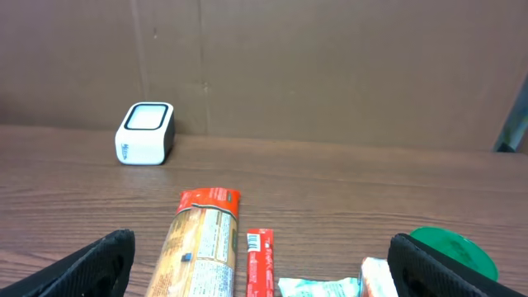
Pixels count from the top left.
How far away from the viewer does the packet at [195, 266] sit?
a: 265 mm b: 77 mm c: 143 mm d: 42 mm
a
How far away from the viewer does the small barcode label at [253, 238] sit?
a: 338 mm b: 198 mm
a
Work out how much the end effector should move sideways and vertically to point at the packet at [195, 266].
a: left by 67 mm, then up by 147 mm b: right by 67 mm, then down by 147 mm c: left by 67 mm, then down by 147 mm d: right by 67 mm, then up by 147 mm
c
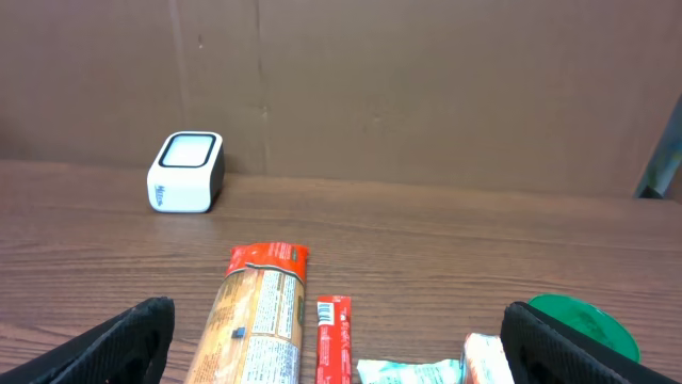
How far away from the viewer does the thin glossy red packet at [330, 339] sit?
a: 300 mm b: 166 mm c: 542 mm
a
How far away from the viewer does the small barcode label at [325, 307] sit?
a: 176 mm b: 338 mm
b
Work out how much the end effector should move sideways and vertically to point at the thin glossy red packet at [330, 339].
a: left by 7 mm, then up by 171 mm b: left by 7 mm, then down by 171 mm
b
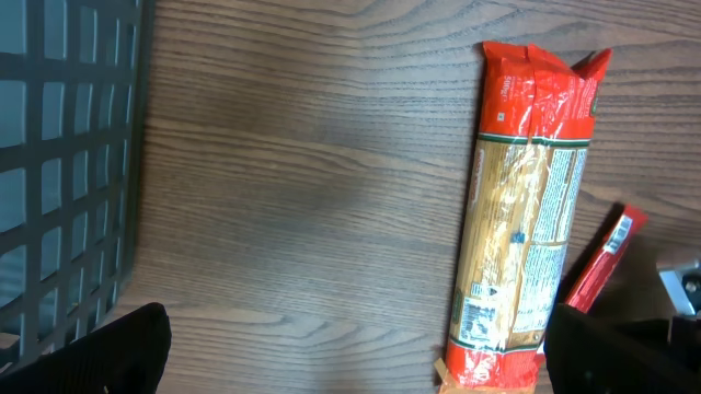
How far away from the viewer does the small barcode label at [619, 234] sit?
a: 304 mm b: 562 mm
a
